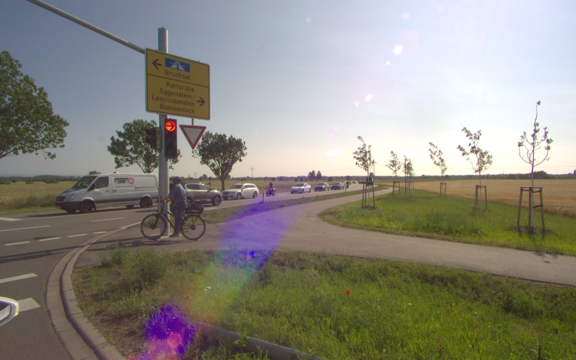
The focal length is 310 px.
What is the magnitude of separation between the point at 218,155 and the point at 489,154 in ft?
125

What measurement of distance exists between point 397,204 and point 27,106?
3511cm

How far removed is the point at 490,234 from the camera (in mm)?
10732

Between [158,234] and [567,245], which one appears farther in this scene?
[567,245]

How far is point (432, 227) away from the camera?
11188 millimetres

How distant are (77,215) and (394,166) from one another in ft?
93.2

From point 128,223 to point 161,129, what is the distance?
29039 mm

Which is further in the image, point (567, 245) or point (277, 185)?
point (277, 185)

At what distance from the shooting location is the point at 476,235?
1051 cm

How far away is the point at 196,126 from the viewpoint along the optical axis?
386 inches

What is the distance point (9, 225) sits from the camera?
39.2ft

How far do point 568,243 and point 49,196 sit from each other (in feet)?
136

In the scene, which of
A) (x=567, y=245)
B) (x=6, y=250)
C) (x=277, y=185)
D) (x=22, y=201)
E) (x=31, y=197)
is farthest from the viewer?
(x=277, y=185)

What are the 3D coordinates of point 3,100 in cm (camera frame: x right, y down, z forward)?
(-2575, -690, 2788)

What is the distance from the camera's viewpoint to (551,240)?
10.7 meters

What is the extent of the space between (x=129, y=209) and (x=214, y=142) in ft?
99.8

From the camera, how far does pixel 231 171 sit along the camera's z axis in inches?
2078

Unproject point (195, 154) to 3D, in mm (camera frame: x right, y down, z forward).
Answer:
(-14350, -3881, 47651)

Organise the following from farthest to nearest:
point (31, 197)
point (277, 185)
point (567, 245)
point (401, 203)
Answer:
1. point (277, 185)
2. point (31, 197)
3. point (401, 203)
4. point (567, 245)

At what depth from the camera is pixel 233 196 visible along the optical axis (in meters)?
28.9

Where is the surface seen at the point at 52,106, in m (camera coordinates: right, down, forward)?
(-21.74, -6.48, 28.32)

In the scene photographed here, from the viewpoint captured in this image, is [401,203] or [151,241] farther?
[401,203]

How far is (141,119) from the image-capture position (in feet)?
125
